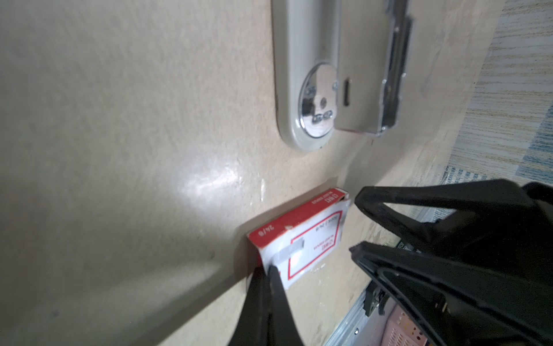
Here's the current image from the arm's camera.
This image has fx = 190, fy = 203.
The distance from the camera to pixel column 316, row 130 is 8.7 cm.
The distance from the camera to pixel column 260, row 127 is 7.8 cm.
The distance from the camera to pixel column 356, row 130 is 6.8 cm.
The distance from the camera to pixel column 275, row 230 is 9.3 cm.
